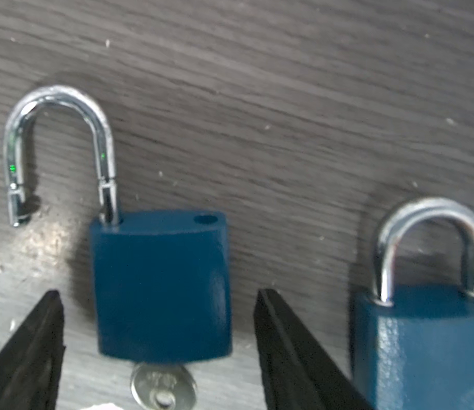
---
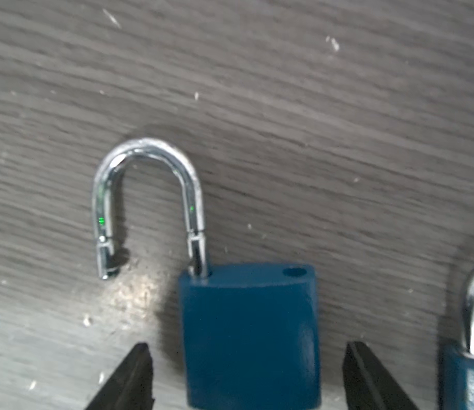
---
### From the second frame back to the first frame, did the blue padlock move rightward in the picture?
no

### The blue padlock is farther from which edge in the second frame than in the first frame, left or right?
left

